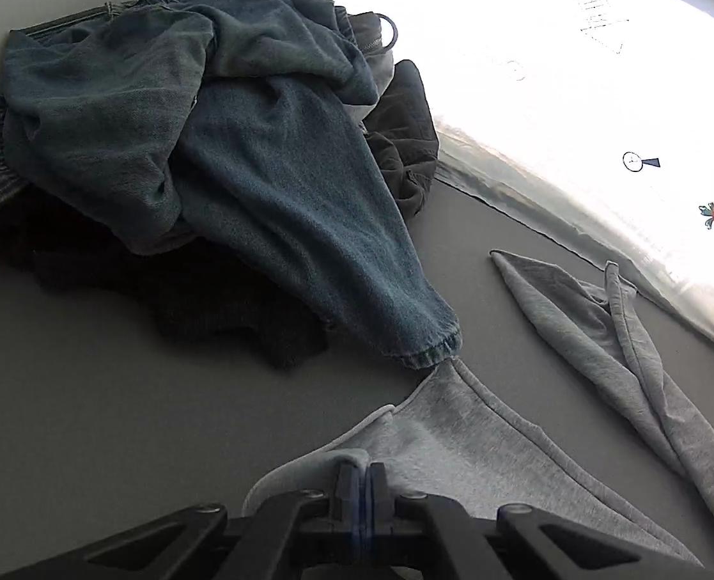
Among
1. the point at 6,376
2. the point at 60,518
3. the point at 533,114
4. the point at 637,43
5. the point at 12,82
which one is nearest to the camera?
the point at 60,518

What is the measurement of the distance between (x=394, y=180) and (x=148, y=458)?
328mm

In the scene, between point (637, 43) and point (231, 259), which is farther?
point (637, 43)

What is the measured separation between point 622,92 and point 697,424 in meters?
0.383

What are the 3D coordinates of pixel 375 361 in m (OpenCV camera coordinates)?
(0.014, 0.053, 0.353)

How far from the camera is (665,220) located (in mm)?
518

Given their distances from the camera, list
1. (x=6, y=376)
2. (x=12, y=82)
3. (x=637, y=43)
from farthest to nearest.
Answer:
(x=637, y=43) → (x=12, y=82) → (x=6, y=376)

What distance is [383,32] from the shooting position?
465mm

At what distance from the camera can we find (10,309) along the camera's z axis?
320 mm

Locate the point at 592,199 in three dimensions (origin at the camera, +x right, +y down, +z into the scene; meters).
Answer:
(0.307, -0.128, 0.576)

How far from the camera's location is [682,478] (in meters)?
0.318

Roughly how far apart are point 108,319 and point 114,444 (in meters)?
0.114

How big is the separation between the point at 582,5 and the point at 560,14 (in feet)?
0.102

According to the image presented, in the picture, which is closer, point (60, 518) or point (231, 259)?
point (60, 518)

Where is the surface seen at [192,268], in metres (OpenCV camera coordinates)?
(-0.120, -0.018, 0.339)

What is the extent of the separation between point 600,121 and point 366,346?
0.420 meters

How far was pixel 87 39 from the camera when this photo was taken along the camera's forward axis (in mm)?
342

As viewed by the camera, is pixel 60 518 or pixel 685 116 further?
pixel 685 116

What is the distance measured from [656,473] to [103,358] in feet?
1.429

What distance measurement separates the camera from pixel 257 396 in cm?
30.6

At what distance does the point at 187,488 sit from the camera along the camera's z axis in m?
0.245

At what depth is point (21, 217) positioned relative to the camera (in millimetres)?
346

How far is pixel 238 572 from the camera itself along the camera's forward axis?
6.5cm
